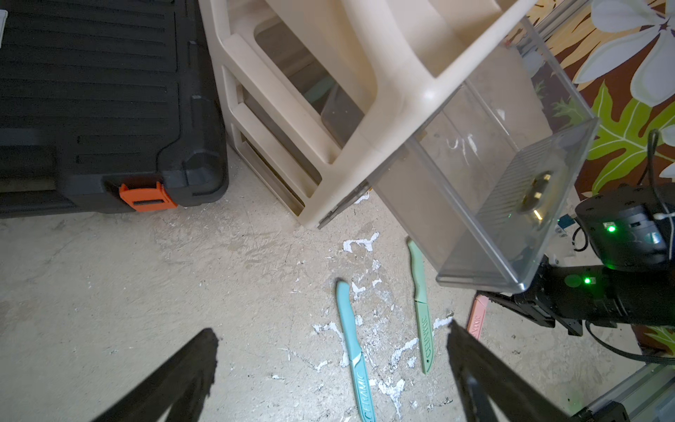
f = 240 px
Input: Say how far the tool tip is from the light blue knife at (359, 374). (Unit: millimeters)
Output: Around 244 millimeters.
